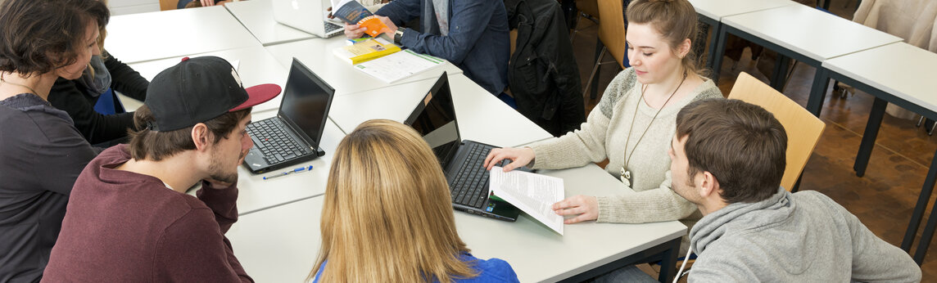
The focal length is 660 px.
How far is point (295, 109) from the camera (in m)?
1.931
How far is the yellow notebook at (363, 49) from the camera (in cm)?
269.5
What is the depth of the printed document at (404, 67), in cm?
259.0
